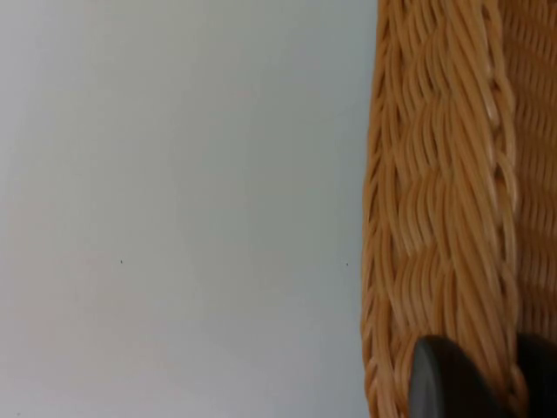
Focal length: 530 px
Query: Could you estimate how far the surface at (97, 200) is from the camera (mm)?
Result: about 243 millimeters
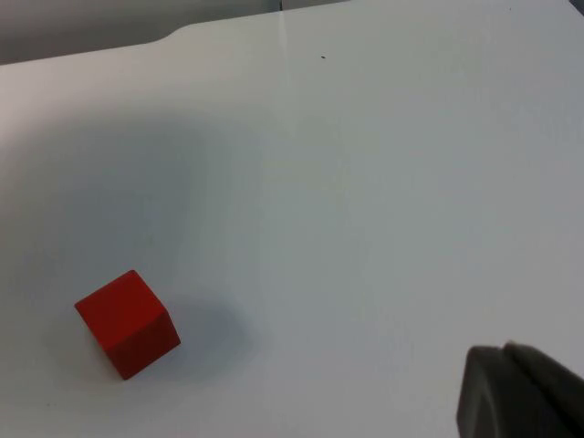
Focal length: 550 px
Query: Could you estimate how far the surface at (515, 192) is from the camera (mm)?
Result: about 518 millimeters
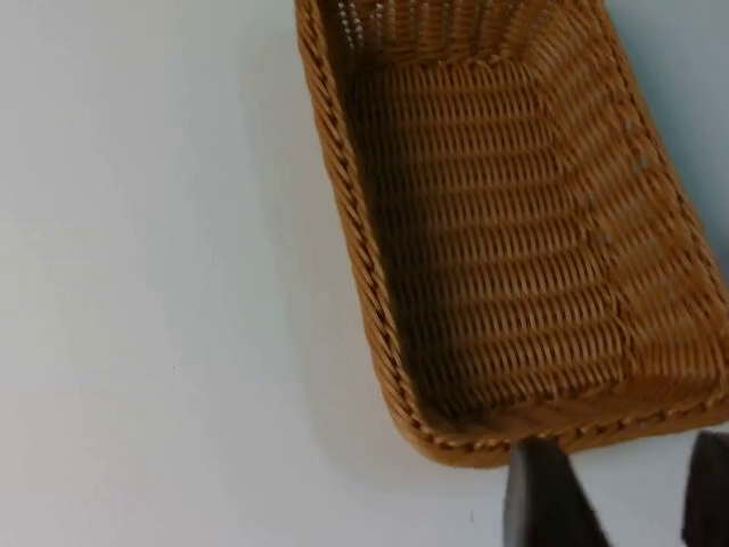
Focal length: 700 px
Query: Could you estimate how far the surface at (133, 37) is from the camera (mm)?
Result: about 452 millimeters
